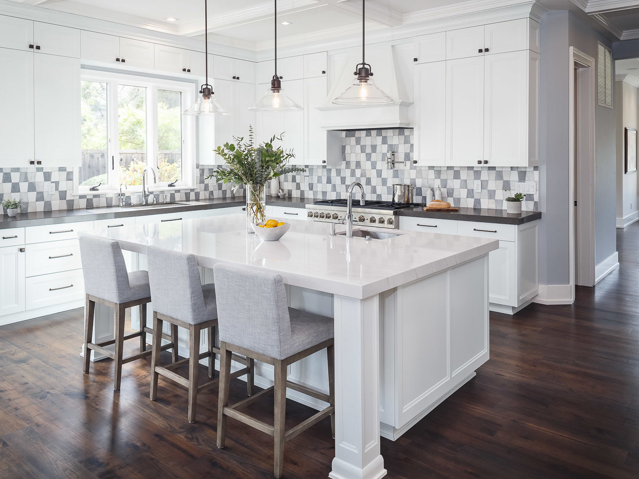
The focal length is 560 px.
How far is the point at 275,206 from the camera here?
6477mm

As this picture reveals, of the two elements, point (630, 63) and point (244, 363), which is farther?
point (630, 63)

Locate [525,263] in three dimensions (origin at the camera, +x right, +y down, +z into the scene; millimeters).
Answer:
(1848, 218, 5042)

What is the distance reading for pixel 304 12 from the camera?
5289 millimetres

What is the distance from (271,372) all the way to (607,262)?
5.02 metres

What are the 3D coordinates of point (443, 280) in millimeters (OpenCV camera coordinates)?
(660, 220, 2977)

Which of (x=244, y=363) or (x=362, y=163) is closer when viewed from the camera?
(x=244, y=363)

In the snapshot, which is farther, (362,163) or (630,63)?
(630,63)

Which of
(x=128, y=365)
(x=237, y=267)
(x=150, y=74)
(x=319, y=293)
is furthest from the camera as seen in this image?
(x=150, y=74)

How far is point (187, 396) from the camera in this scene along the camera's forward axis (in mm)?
3309

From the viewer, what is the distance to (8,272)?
4562mm

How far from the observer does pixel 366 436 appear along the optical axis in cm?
241

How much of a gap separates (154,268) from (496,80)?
3618mm

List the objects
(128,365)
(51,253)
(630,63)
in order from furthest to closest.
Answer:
(630,63) > (51,253) > (128,365)

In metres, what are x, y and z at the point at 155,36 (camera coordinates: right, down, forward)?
(-1.71, -2.12, 5.74)

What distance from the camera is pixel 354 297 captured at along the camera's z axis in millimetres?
2288

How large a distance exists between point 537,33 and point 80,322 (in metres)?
4.81

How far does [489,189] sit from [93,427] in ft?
13.6

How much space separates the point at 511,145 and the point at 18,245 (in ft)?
14.3

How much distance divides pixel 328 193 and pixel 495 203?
82.1 inches

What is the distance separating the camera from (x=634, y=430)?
9.32ft

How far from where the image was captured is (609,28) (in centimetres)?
599

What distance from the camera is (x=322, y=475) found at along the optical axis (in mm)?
2455
